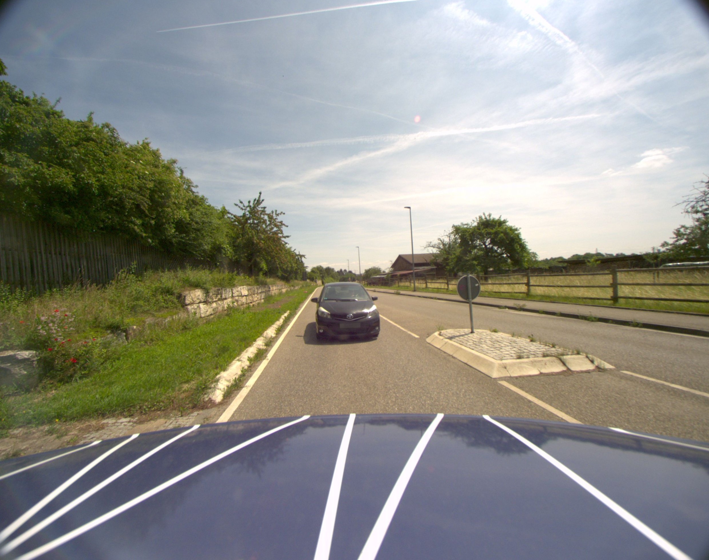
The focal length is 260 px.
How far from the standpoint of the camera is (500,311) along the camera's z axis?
38.5ft

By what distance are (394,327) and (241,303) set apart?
904cm

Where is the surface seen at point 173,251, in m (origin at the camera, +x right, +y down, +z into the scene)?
(-7.04, -1.11, 10.12)

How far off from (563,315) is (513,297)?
501 centimetres

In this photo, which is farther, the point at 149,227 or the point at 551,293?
the point at 551,293

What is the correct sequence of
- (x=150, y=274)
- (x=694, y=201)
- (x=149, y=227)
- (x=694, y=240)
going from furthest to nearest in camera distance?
(x=694, y=201)
(x=694, y=240)
(x=150, y=274)
(x=149, y=227)

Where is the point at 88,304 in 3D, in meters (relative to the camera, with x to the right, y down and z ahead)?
(-6.61, 0.61, 6.41)

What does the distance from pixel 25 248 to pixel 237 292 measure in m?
8.10

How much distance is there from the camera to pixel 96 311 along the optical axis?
5918 millimetres

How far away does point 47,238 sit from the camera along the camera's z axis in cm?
614

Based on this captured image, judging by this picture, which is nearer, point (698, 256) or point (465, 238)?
point (698, 256)

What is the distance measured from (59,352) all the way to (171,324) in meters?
2.78

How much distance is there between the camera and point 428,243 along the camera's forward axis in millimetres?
42202

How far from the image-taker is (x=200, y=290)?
9.48 m

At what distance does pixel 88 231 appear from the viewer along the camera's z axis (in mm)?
6375

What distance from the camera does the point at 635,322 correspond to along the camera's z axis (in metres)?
7.59

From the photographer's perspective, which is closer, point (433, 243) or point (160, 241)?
point (160, 241)

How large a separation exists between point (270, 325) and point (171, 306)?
9.90ft

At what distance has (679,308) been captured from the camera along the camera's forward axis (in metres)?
8.28

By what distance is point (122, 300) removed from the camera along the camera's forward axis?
6.36 m

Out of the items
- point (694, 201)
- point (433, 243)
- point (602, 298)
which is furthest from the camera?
point (433, 243)

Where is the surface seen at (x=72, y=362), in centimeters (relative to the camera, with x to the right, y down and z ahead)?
(-440, 129, 402)

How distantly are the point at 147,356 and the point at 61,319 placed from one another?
1481 millimetres
